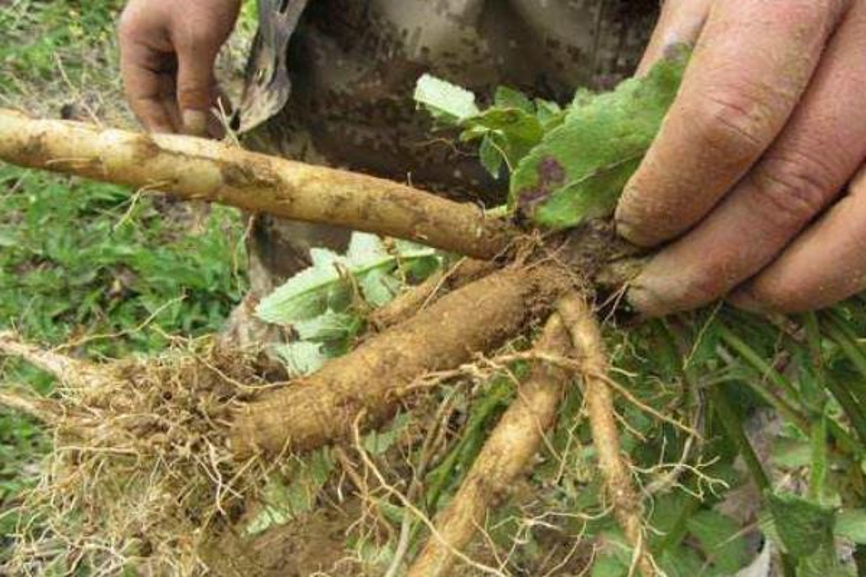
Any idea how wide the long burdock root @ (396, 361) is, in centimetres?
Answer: ~1.6 centimetres
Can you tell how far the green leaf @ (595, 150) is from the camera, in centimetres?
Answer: ~42.2 centimetres
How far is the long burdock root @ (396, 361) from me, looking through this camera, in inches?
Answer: ~17.3 inches
